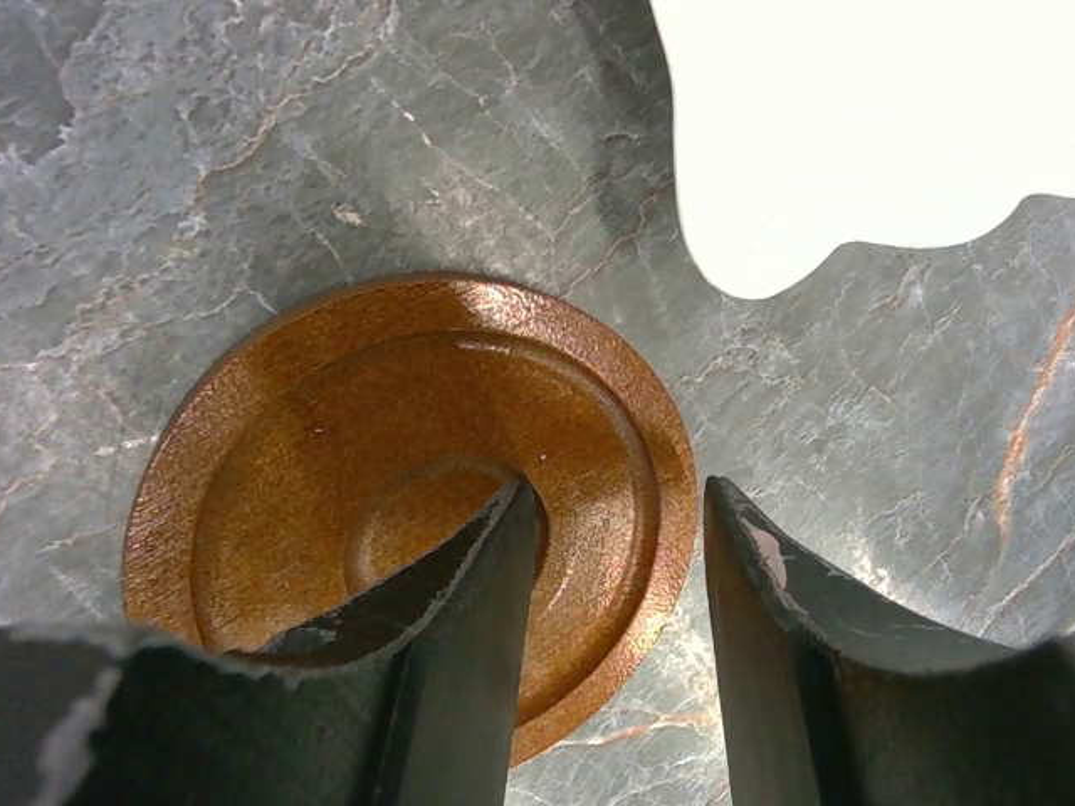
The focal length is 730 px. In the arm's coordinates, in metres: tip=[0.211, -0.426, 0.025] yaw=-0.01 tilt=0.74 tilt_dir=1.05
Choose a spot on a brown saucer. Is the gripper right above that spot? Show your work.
Brown saucer: at (407, 487)
Spot straight below the gripper: (597, 480)
Offset right in the picture ≈ -0.040 m
Offset up in the picture ≈ 0.005 m
Picture right, in the arm's axes = (cos(yaw), sin(yaw)) = (cos(-0.01), sin(-0.01)) = (1.000, -0.010)
Picture up, in the arm's axes = (-sin(yaw), cos(yaw)) = (0.010, 1.000)
Move = offset right × picture right + offset up × picture up = -0.040 × (1.000, -0.010) + 0.005 × (0.010, 1.000) = (-0.040, 0.005) m
Goal = tip + move = (0.211, -0.426) + (-0.040, 0.005) = (0.171, -0.421) m
Length of the move = √((-0.040)² + 0.005²) = 0.040 m
Lined up (within 0.02 m)? 0.040 ≥ 0.02, so no
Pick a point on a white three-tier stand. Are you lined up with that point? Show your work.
White three-tier stand: at (943, 118)
Spot straight below the gripper: (597, 480)
Offset right in the picture ≈ 0.083 m
Offset up in the picture ≈ 0.077 m
Picture right, in the arm's axes = (cos(yaw), sin(yaw)) = (cos(-0.01), sin(-0.01)) = (1.000, -0.010)
Picture up, in the arm's axes = (-sin(yaw), cos(yaw)) = (0.010, 1.000)
Move = offset right × picture right + offset up × picture up = 0.083 × (1.000, -0.010) + 0.077 × (0.010, 1.000) = (0.084, 0.076) m
Goal = tip + move = (0.211, -0.426) + (0.084, 0.076) = (0.295, -0.350) m
Length of the move = √(0.084² + 0.076²) = 0.113 m
Lined up (within 0.02 m)? 0.113 ≥ 0.02, so no
